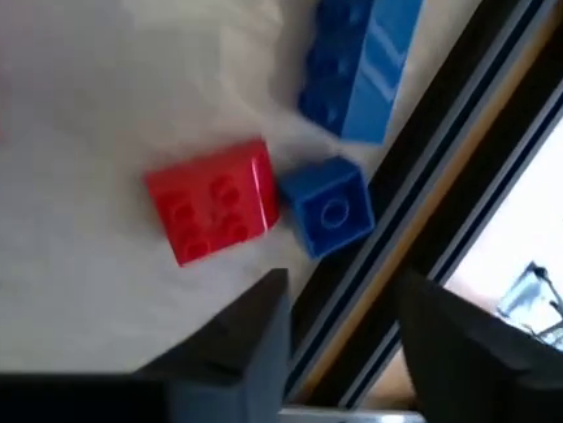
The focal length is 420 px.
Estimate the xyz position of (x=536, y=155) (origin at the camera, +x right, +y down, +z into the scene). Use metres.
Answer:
(0.142, -0.031, 0.227)

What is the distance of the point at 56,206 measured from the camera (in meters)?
0.150

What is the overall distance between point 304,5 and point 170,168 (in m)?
0.077

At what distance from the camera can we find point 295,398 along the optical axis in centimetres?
23.6

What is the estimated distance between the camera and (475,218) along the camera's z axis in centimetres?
22.2

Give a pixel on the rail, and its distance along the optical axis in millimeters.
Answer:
[446, 154], 193 millimeters

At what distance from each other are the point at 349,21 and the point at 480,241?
0.164m

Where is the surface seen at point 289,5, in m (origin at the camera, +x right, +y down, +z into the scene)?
(0.003, -0.073, 0.150)

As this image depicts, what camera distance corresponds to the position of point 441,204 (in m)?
0.220

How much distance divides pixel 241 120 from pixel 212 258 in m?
0.061

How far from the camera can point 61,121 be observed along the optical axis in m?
0.138

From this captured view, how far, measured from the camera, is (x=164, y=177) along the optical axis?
15.4cm

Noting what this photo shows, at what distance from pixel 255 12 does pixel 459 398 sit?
0.132m

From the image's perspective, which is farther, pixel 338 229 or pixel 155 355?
pixel 155 355

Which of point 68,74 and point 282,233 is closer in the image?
point 68,74

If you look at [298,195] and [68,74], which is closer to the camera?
[68,74]

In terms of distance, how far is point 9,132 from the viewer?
0.134 m

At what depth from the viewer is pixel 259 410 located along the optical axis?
68mm

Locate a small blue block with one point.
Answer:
(330, 211)
